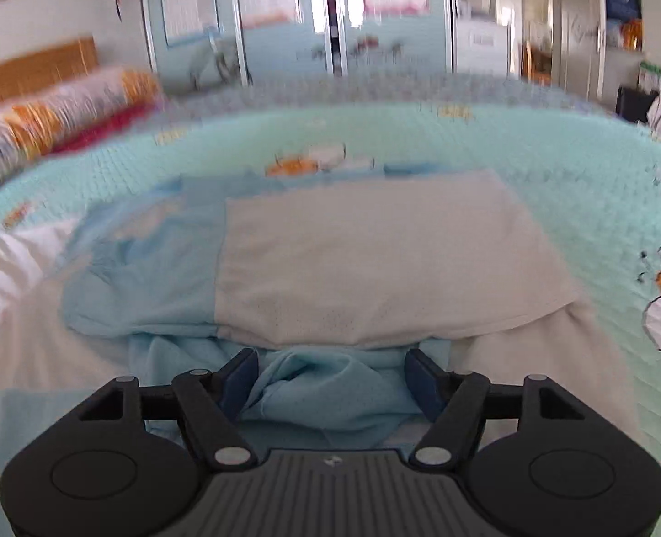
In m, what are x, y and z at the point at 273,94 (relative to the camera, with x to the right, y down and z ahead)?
(-0.181, -0.552, 0.974)

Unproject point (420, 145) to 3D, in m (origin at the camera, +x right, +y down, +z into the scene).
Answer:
(0.119, -0.165, 0.424)

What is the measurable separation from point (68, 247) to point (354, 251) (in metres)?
0.330

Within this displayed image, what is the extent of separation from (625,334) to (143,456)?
0.741 feet

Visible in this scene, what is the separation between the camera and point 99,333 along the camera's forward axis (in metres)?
0.180

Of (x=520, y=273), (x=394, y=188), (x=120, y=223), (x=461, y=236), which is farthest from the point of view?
(x=120, y=223)

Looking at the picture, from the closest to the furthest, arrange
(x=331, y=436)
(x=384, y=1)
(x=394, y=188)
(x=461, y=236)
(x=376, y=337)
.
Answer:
(x=331, y=436), (x=376, y=337), (x=461, y=236), (x=394, y=188), (x=384, y=1)

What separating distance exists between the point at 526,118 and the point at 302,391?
0.688 m

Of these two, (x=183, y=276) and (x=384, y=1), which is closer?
(x=183, y=276)

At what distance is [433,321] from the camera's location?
0.504ft

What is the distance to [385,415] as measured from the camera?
0.376 ft

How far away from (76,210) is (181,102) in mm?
1085

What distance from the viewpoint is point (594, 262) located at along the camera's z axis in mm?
195

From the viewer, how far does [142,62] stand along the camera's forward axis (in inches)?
71.77

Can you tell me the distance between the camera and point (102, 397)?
6.8 centimetres

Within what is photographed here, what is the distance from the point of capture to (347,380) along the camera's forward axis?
125mm

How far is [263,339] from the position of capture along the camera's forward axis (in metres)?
0.160

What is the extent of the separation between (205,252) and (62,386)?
0.430 feet

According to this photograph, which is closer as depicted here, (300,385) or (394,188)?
(300,385)

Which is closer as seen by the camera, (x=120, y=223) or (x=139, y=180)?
(x=120, y=223)

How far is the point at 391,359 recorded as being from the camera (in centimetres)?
14.5

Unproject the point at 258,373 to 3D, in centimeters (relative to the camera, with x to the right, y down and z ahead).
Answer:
(-2.9, 4.2, 13.2)

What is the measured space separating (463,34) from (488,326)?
2285 mm
